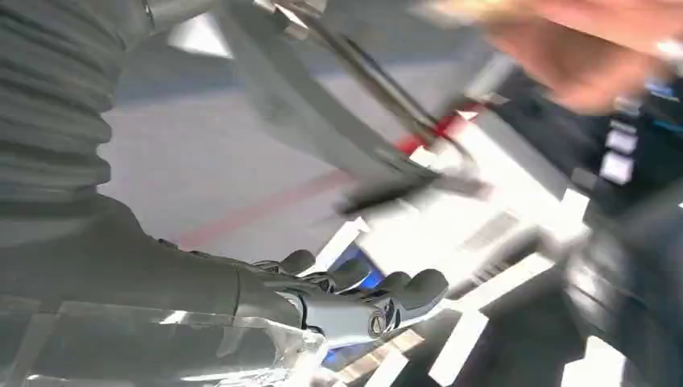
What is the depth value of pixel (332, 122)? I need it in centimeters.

100.9 centimeters

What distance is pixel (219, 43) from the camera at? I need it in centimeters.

132.4 centimeters

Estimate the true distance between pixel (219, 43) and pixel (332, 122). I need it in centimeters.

65.5 centimeters

